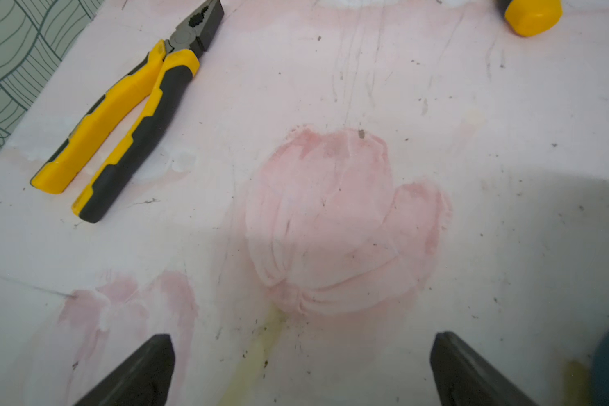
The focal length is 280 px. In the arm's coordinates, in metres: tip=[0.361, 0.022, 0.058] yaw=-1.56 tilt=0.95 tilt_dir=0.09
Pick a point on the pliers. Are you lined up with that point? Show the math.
Pliers: at (161, 77)
Where the gripper would land if it went straight down: (313, 348)
Offset right in the image ≈ -0.099 m
Offset up in the image ≈ 0.156 m
Image right, in the arm's axes = (cos(yaw), sin(yaw)) = (cos(-1.56), sin(-1.56)) = (0.011, -1.000)
Image up, in the arm's axes = (-sin(yaw), cos(yaw)) = (1.000, 0.011)
Move = offset right × image right + offset up × image up = -0.099 × (0.011, -1.000) + 0.156 × (1.000, 0.011) = (0.155, 0.101) m
New position = tip + move = (0.361, 0.022) + (0.155, 0.101) = (0.516, 0.123) m
Distance to move = √(0.155² + 0.101²) = 0.185 m
Lined up (within 0.02 m)? 0.185 ≥ 0.02, so no
